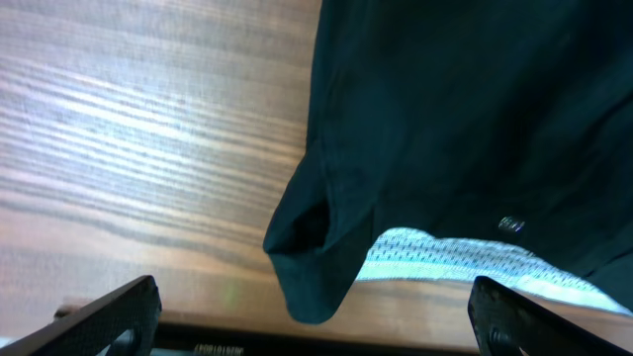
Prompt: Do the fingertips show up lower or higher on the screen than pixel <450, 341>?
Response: In the camera image, the fingertips appear higher than pixel <450, 341>.

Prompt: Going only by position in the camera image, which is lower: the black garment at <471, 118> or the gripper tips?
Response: The gripper tips are lower in the camera image.

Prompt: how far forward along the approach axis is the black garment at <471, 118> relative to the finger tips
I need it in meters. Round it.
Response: Roughly 0.11 m.

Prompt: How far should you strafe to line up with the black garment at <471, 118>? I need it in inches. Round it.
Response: Close to 4 in right.

